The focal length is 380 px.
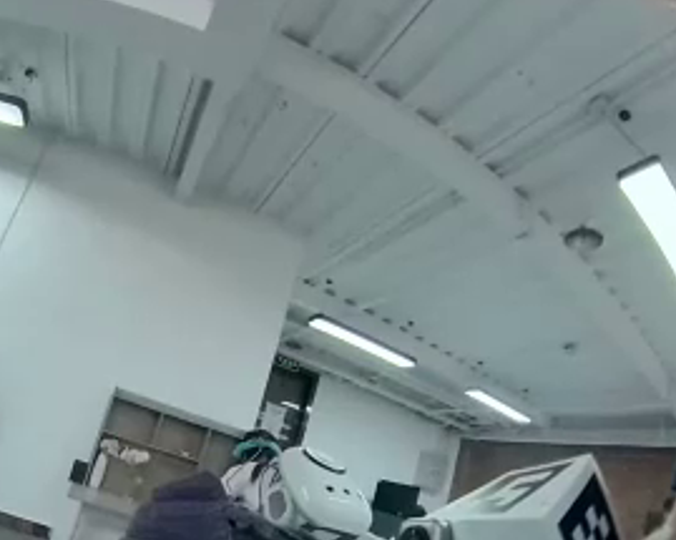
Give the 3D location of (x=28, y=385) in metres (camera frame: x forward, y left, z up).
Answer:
(1.589, 1.727, -0.587)

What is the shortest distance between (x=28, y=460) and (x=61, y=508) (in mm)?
354

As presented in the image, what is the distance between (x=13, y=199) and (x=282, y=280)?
196.7cm

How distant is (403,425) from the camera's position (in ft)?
17.374

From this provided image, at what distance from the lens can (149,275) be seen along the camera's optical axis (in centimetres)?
224.4

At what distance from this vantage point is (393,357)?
376.6 centimetres

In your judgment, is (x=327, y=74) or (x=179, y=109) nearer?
(x=327, y=74)

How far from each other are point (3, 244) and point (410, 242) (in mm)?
2817

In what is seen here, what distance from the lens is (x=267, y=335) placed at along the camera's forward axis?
2572mm

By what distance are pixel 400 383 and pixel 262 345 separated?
9.559 ft

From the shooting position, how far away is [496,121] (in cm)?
201.1

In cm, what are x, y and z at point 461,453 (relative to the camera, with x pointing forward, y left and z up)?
(569.0, -206.9, -269.2)

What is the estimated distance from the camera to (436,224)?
2.784m

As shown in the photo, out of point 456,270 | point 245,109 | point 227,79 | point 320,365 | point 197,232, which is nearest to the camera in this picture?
point 227,79

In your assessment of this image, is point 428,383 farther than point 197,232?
Yes

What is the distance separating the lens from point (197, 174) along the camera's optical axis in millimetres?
2348

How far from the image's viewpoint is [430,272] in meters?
3.295

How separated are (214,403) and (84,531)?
115.2 centimetres

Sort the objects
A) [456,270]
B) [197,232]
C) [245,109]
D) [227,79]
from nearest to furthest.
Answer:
[227,79] < [245,109] < [197,232] < [456,270]

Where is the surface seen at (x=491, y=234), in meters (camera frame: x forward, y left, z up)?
(2.750, -1.035, 0.257)

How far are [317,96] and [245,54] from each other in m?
0.367

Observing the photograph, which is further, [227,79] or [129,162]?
[129,162]

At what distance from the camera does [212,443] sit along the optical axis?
2.005 meters
